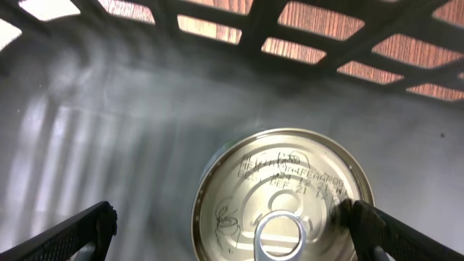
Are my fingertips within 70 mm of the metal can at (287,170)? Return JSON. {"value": true}
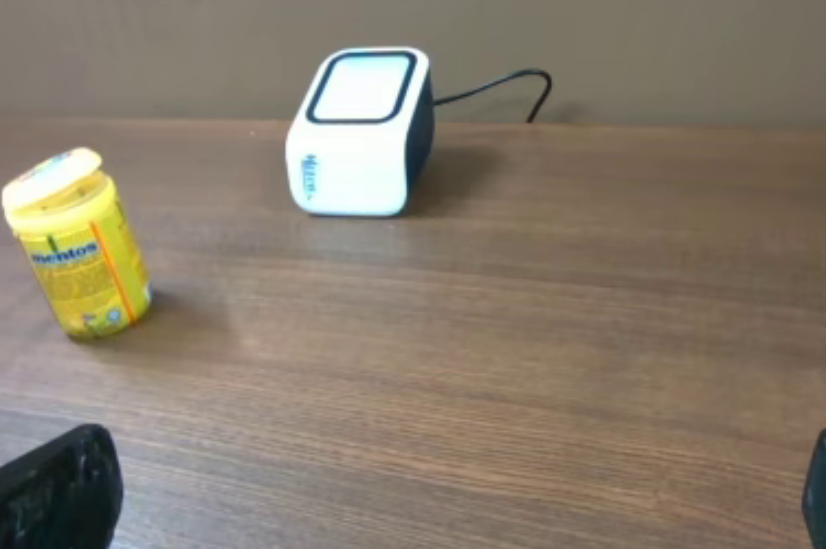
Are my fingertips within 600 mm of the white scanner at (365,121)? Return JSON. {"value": true}
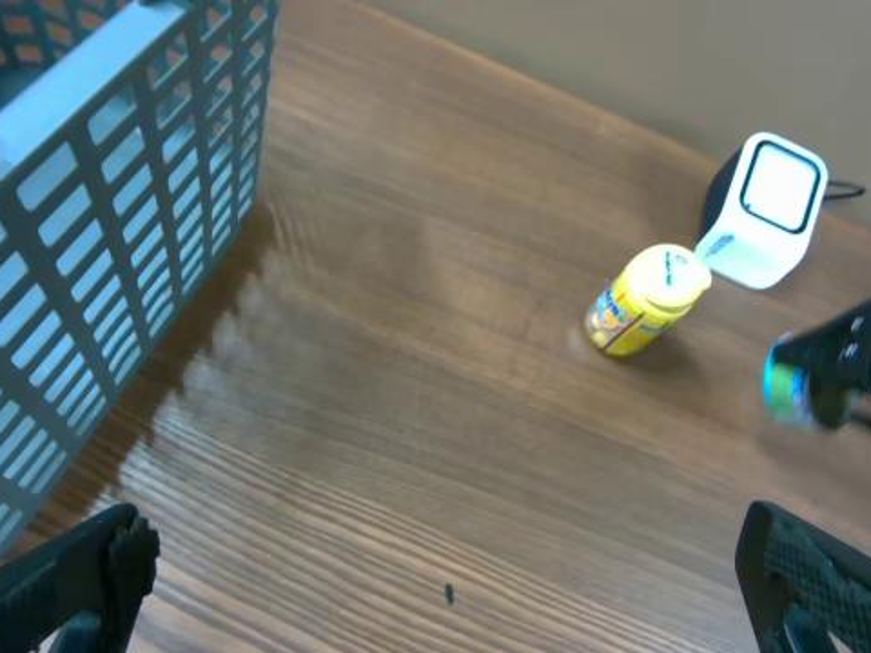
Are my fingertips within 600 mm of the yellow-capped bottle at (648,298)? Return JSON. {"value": true}
